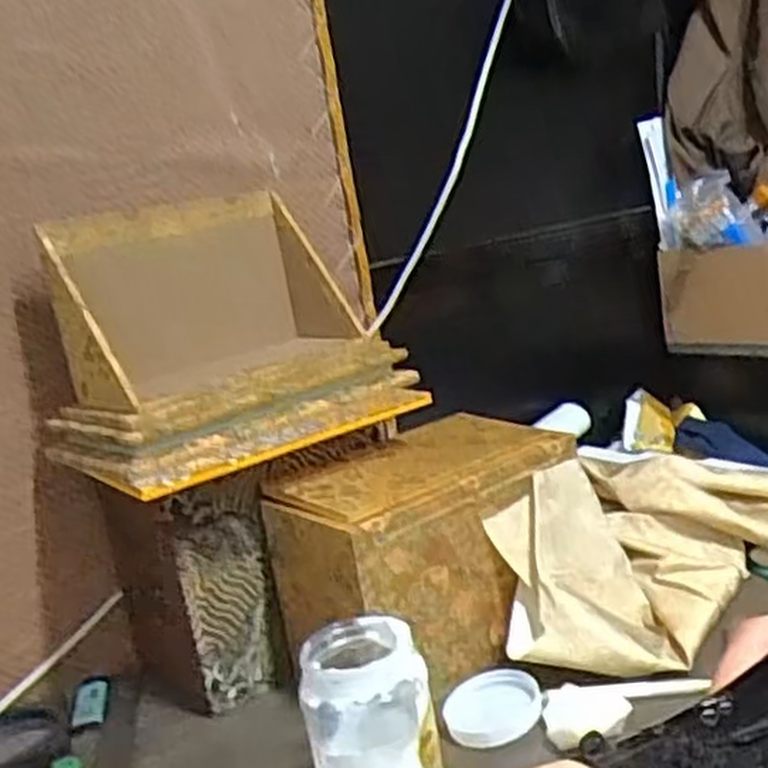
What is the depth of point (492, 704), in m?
0.671
